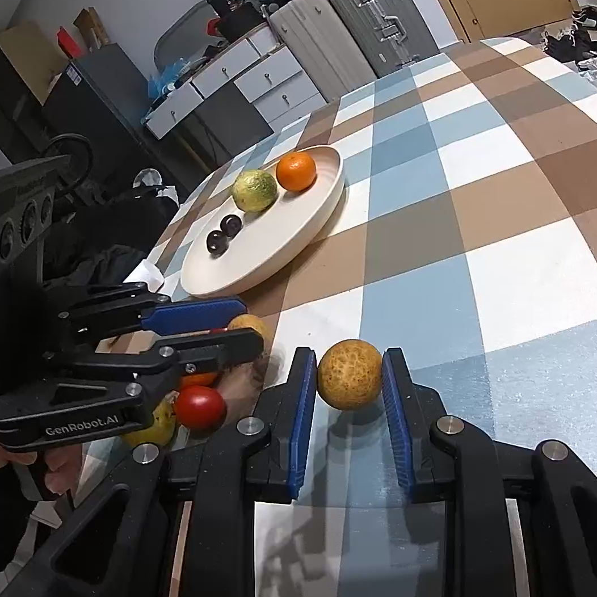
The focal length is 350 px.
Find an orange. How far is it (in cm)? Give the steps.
Position in the image: (294, 171)
Edge pixels: (275, 171), (316, 171)
Size in the image = 316 - 275 = 41 px
Actual size ≈ 4.6 cm
Distance from the camera = focal length × actual size / size in the image = 350 × 4.6 / 41 = 39.3 cm
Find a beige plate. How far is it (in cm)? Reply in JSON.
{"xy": [275, 232], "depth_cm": 35.6}
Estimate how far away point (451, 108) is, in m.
0.353
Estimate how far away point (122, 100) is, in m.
2.064
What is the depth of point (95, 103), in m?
1.890
